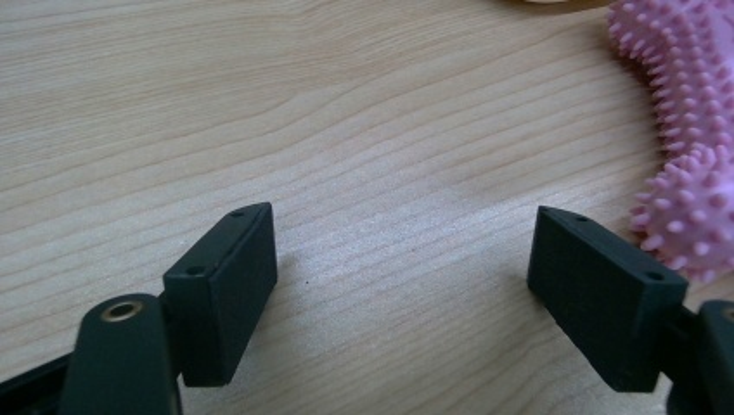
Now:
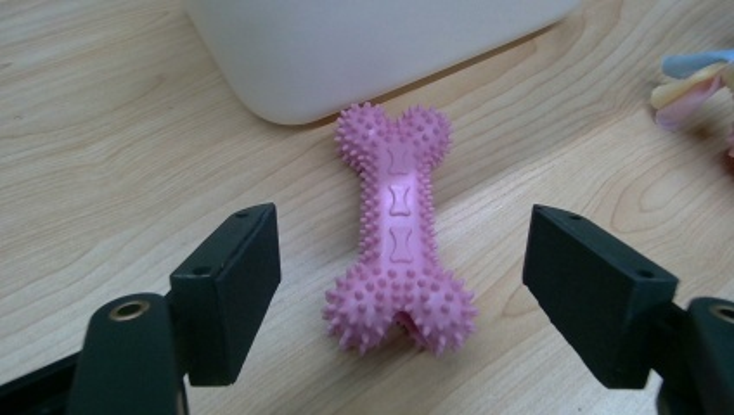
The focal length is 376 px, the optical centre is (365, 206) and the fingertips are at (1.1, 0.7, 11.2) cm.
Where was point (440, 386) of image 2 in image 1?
out of view
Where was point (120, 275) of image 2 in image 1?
[324, 134]
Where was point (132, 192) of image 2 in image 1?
[335, 49]
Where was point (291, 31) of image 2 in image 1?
out of view
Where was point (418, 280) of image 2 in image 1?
out of view
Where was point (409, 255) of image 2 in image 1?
out of view
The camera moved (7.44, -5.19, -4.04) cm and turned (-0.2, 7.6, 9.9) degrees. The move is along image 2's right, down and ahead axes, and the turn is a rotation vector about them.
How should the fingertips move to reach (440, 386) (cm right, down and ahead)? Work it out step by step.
In image 1: out of view, so can't triangulate
Estimated depth ~ 14.7 cm
Right of the camera = (x - centre x) * depth / focal length = (440 - 365) * 14.7 / 376 = 2.9 cm
Down from the camera = (y - centre y) * depth / focal length = (386 - 206) * 14.7 / 376 = 7.0 cm
Offset = (right, down, depth) - fingertips = (2.9, 7.0, 14.7) - (1.1, 0.7, 11.2) = (1.8, 6.3, 3.5) cm
If I closed now, would that point be between the fingertips? no
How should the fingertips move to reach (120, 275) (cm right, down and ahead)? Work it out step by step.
In image 1: (324, 134)
Lens distortion: small
Corrected for the turn = (324, 134) rotated by (0.2, -7.6, -9.9) degrees = (260, 143)
Parallax in x = 260 - 120 = 140 px
Pixels from centre = 260 - 365 = -105 px
Depth = (focal length * move right - pixels from centre * move ahead) / parallax = (376 * 7.44 - (-105) * (-4.04)) / 140 = (2797.44 - 424.2) / 140 = 2373.24 / 140 = 17.0 cm
Right of the camera = (x - centre x) * depth / focal length = (120 - 365) * 17.0 / 376 = -11.1 cm
Down from the camera = (y - centre y) * depth / focal length = (275 - 206) * 17.0 / 376 = 3.1 cm
Offset = (right, down, depth) - fingertips = (-11.1, 3.1, 17.0) - (1.1, 0.7, 11.2) = (-12.2, 2.4, 5.8) cm
If I closed now, would that point be between the fingertips? no
